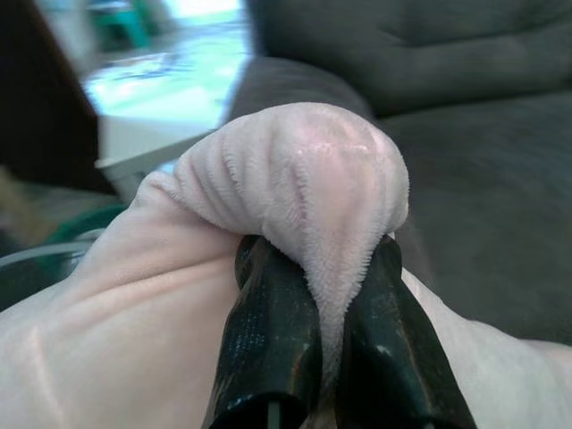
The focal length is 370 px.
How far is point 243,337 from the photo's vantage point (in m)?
0.057

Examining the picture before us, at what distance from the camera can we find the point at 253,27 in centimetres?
71.9

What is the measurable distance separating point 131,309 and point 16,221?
95.3cm

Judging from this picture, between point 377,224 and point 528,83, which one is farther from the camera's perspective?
point 528,83

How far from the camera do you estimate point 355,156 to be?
0.222ft

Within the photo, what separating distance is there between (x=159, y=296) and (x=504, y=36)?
0.896m

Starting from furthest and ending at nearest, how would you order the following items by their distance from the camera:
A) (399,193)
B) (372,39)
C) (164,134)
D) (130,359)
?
(164,134)
(372,39)
(130,359)
(399,193)

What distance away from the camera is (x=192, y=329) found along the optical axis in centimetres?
10.6

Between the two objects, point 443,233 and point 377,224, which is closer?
point 377,224

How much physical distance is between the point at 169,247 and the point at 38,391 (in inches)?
2.33

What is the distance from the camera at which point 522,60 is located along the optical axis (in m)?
0.765

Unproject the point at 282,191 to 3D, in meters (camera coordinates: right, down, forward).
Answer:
(-0.001, -0.004, 0.067)

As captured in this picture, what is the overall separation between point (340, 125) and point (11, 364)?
0.127 meters

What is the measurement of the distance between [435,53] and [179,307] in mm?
798

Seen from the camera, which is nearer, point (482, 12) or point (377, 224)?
point (377, 224)

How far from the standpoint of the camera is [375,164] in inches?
2.76

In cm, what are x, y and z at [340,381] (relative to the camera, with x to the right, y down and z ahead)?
(0.9, 3.0, 6.2)

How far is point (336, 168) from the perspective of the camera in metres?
0.065

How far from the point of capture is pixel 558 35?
2.512ft

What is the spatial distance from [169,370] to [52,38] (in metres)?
1.147

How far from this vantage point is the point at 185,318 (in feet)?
0.351

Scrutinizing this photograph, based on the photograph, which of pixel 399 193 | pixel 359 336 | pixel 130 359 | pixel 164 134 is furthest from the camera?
pixel 164 134

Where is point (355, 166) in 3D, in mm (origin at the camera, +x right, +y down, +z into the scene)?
(12, -8, 67)
